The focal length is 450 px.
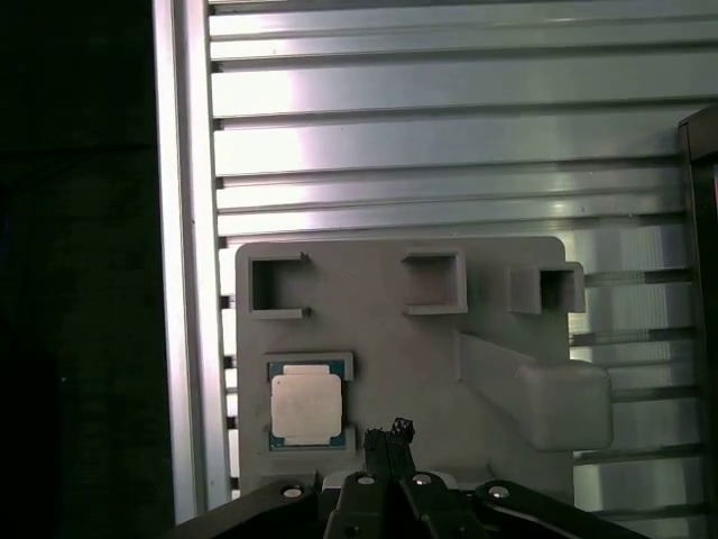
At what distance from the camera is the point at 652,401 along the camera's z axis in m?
0.299

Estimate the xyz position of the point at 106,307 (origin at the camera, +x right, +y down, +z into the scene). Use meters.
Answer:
(-0.640, 0.080, 1.124)

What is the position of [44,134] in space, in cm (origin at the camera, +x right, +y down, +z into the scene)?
(-80.5, -36.3, 112.9)

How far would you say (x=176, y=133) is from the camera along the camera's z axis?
0.974ft

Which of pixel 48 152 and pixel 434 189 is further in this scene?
pixel 48 152

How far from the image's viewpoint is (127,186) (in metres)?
1.131

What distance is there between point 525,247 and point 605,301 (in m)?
0.068

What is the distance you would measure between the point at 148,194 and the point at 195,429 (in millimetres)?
989

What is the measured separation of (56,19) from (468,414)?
4.627 ft

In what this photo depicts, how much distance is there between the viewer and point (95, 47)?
3.707 ft

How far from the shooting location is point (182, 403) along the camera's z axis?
0.292m

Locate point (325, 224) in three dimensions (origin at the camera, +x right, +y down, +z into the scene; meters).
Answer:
(-0.021, -0.035, 0.299)

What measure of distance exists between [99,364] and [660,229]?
121.4cm

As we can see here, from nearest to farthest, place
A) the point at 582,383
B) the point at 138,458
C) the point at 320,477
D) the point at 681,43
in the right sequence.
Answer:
the point at 582,383
the point at 320,477
the point at 681,43
the point at 138,458

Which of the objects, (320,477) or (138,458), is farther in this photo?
(138,458)

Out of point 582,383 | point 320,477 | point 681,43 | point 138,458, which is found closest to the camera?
point 582,383

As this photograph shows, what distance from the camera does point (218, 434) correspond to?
0.293 m

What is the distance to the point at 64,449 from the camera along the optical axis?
1.106m

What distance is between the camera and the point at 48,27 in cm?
113.2

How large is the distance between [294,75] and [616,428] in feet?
1.062

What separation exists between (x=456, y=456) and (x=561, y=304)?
4.66 inches

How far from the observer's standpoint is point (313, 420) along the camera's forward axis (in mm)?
272

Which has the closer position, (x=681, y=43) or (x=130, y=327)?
(x=681, y=43)
